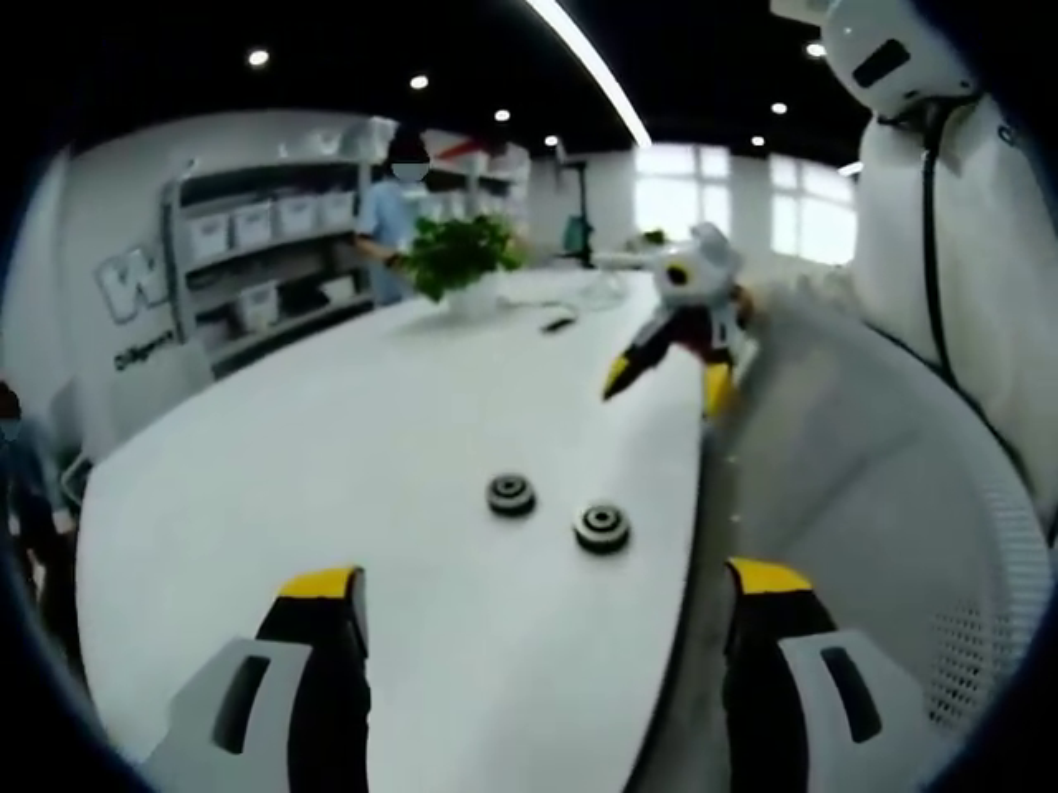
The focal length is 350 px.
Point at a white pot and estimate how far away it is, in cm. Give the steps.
Pixel: (475, 301)
Endpoints: (452, 311), (497, 290)
Apparent size = sqrt((497 - 452)^2 + (311 - 290)^2) = 50 px
Physical size ≈ 13.7 cm
Distance = focal length * physical size / apparent size = 350 * 13.7 / 50 = 95.9 cm
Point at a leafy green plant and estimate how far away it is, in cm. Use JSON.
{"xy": [453, 251], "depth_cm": 82.4}
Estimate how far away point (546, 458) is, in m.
0.362
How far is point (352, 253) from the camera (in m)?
2.521
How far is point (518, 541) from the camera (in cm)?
26.5
